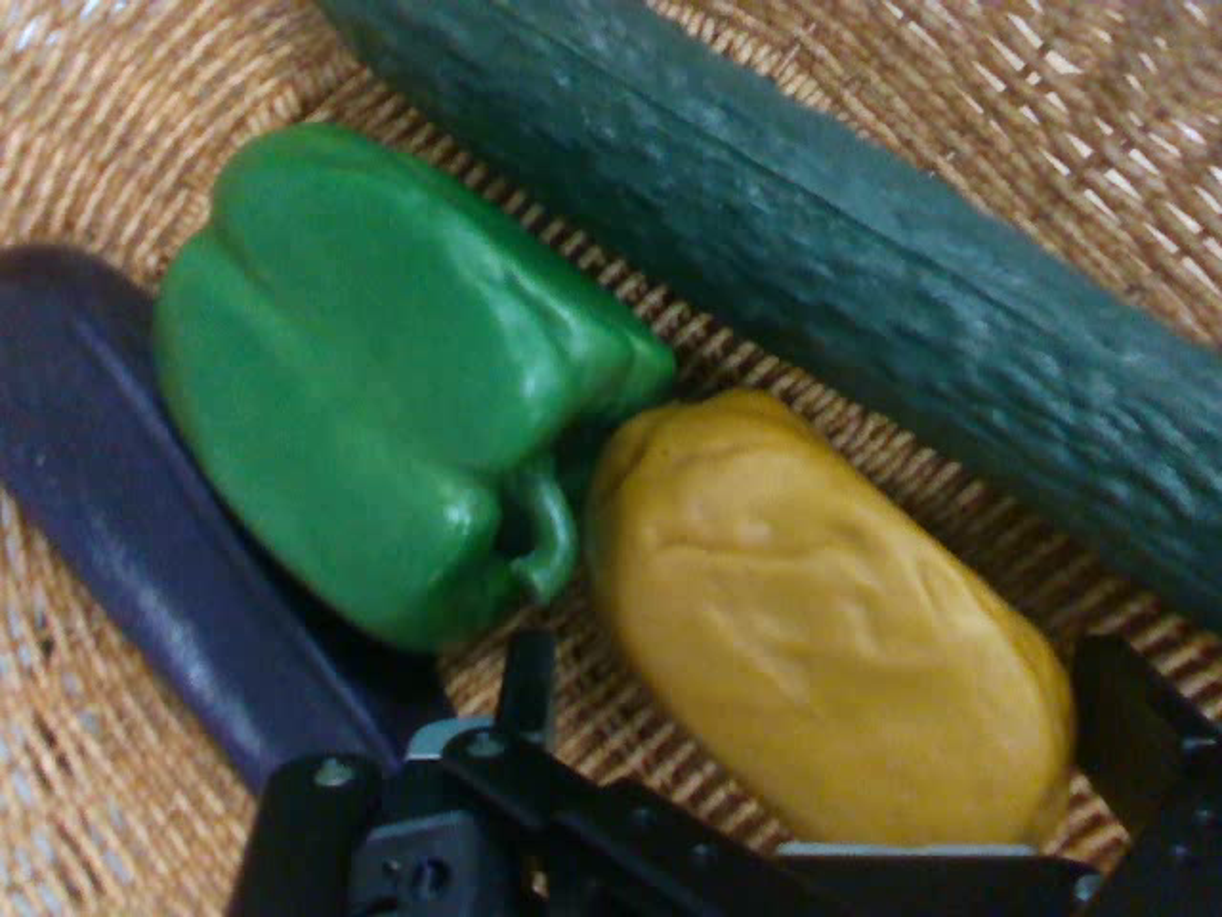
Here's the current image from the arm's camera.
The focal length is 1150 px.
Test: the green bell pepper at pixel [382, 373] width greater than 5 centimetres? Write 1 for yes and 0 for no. 1
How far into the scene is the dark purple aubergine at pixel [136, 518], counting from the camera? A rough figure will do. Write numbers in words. Twenty centimetres.
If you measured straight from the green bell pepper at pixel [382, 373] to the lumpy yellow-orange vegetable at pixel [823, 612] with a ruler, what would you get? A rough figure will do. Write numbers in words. Eight centimetres.
